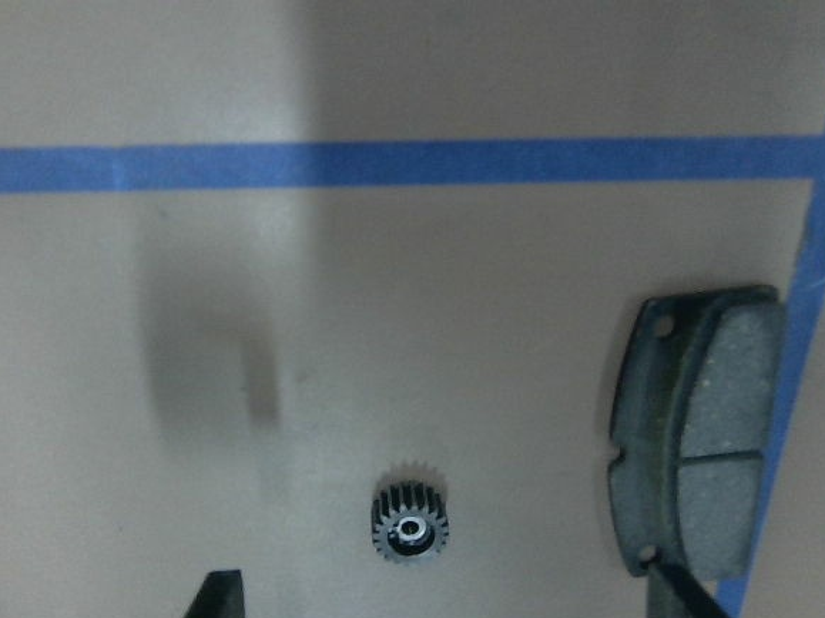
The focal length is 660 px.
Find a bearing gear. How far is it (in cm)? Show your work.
Location: (409, 526)
Edge pixels: (410, 482), (410, 563)
Size in the image = 563 − 482 = 81 px
Physical size ≈ 2.3 cm
Depth = focal length × physical size ÷ size in the image = 660 × 2.3 ÷ 81 = 18.7 cm
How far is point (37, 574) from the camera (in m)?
0.192
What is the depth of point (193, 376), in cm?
17.2
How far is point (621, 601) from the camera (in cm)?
21.0
